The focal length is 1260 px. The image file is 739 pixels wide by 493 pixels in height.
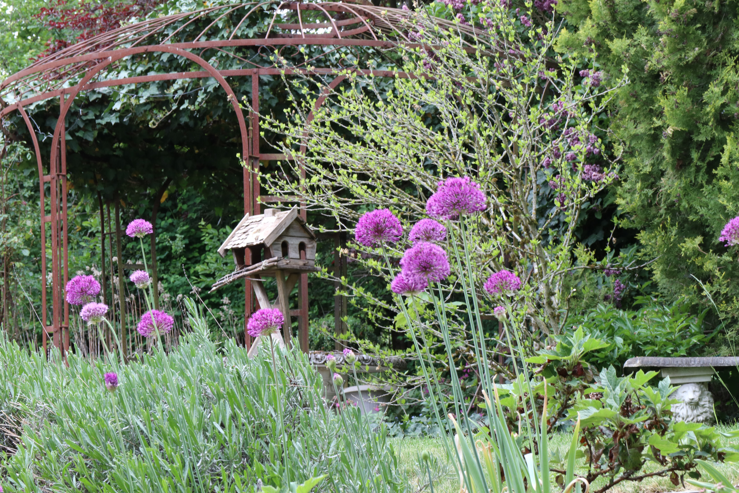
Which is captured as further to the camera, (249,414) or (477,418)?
(477,418)

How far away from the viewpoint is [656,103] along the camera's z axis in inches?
272

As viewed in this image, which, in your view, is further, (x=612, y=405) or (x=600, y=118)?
(x=600, y=118)

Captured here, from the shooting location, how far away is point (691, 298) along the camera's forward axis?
6840 mm

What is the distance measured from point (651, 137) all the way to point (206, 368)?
401 cm

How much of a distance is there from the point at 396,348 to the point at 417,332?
23.6 feet

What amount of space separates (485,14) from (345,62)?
48.2 inches

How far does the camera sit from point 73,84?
1065 cm

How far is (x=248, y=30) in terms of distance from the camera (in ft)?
31.8

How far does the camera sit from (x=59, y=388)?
178 inches

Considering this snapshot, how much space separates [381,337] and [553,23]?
712 cm

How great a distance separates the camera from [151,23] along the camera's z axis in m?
9.85

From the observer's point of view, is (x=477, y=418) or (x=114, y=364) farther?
(x=477, y=418)

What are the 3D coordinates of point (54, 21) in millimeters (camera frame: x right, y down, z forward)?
(-4467, -3193, 17859)

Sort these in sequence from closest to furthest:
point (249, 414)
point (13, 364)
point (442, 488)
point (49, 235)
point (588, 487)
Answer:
point (588, 487), point (249, 414), point (442, 488), point (13, 364), point (49, 235)

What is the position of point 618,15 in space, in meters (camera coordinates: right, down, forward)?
(1.47, -1.36, 7.42)

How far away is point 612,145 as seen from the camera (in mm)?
8797

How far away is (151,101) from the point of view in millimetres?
11164

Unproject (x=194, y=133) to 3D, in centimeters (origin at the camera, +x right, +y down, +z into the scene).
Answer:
(-172, -111, 1237)

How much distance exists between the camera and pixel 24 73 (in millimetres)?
10086

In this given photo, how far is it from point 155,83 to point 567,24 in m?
3.50

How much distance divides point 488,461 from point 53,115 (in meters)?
9.29

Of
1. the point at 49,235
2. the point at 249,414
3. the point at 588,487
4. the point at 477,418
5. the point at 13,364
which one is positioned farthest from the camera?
the point at 49,235
